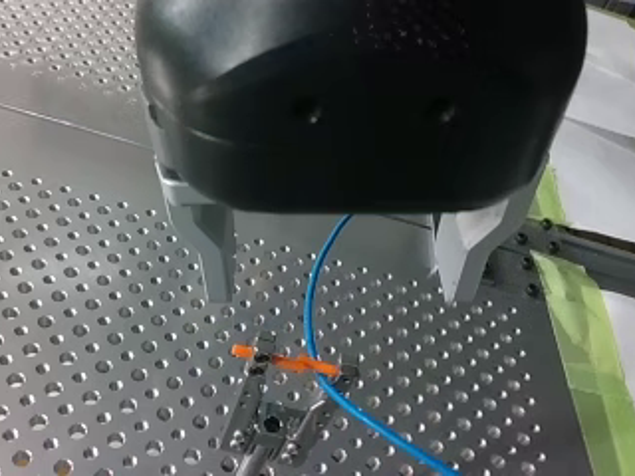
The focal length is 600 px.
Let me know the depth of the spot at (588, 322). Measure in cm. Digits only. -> 47.6
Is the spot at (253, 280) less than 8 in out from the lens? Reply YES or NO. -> NO
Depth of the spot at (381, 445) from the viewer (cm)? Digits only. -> 35.0
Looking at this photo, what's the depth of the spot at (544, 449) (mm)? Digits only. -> 382
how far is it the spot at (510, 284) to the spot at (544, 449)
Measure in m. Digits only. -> 0.141
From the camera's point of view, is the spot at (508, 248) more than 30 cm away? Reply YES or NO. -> YES
